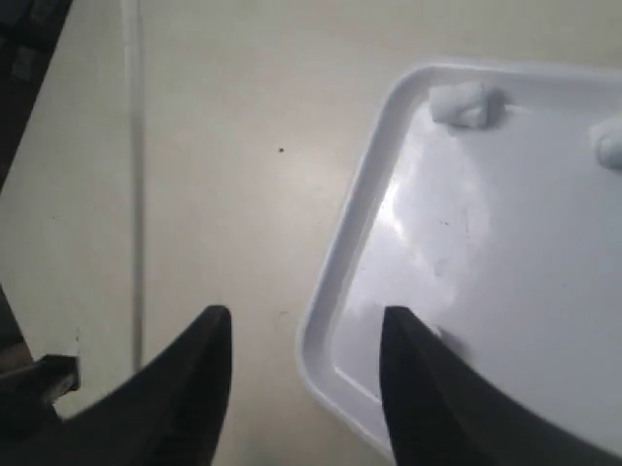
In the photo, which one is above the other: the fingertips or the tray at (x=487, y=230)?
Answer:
In the photo, the tray at (x=487, y=230) is above the fingertips.
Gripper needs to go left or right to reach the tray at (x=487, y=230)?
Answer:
The tray at (x=487, y=230) is positioned to the gripper's right.
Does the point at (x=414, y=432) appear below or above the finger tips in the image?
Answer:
The point at (x=414, y=432) appears below the finger tips in the image.
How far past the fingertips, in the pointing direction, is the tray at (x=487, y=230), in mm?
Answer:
Along the tool axis, the tray at (x=487, y=230) sits beyond the tool tip by 103 millimeters.
